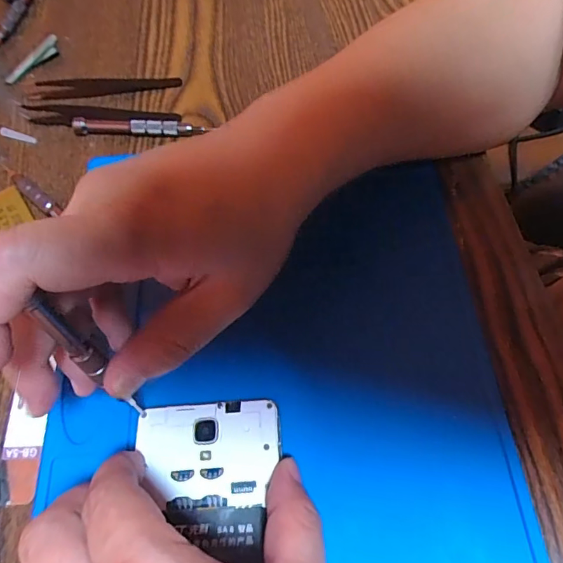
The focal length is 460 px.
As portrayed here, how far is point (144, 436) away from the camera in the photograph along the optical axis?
0.223m

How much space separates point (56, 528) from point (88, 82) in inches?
12.16

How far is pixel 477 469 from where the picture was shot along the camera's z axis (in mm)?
221

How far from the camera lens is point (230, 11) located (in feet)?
1.278

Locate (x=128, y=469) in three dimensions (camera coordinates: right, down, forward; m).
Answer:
(-0.061, 0.075, 0.185)

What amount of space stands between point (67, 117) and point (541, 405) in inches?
13.87

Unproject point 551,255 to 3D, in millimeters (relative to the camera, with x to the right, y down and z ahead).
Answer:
(302, -30, 517)

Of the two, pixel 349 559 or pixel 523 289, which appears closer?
pixel 349 559

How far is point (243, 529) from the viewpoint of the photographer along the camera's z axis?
20.8 centimetres

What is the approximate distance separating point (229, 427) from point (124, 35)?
1.091 feet

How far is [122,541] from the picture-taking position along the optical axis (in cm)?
14.9

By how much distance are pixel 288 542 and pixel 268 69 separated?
0.320m

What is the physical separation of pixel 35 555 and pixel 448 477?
176 mm

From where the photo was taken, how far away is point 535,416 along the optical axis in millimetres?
229

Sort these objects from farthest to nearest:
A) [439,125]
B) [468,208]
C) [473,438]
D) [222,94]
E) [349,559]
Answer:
[222,94], [468,208], [439,125], [473,438], [349,559]

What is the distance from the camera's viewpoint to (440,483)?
220 mm

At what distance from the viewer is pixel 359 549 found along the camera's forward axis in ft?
0.682

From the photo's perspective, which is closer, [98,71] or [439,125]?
[439,125]

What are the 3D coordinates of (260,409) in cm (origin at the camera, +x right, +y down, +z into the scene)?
(-1.0, 6.3, 22.6)

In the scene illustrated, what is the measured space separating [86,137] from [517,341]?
0.309 meters

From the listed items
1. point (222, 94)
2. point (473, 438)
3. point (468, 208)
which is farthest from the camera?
point (222, 94)

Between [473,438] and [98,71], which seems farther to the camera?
[98,71]

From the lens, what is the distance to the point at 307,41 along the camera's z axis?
1.204 feet
